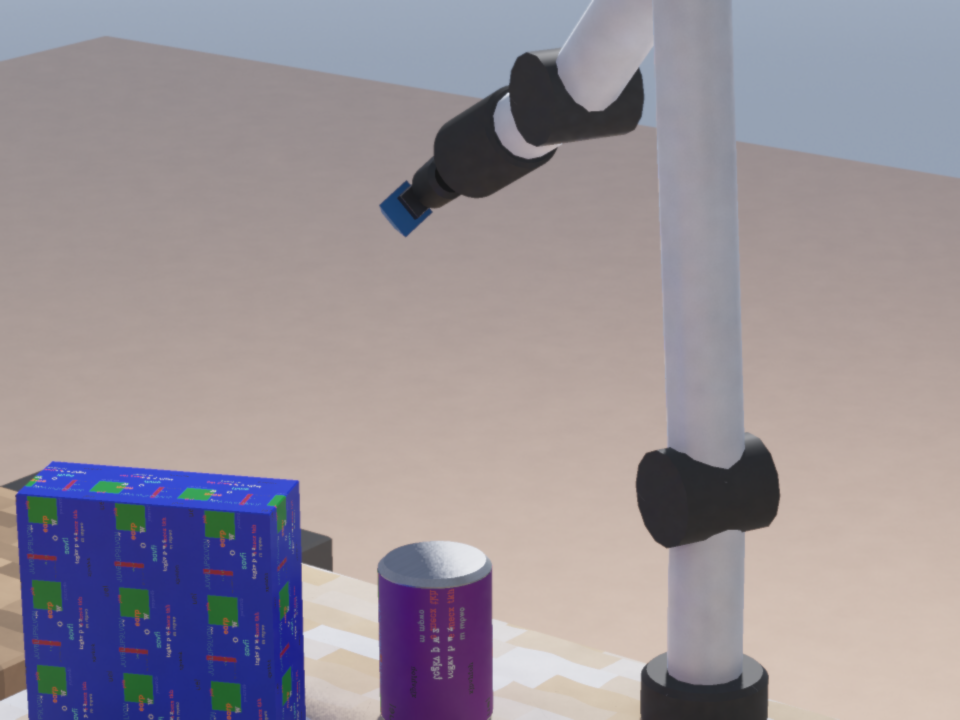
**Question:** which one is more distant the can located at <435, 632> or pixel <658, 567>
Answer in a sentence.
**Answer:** Pixel <658, 567> is more distant.

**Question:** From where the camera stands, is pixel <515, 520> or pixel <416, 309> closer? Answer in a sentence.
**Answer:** Pretty sure it's pixel <515, 520>.

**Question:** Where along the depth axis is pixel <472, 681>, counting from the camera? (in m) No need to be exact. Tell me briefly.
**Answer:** About 2.0m.

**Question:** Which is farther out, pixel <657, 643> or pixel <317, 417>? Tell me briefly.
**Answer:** Probably pixel <317, 417>.

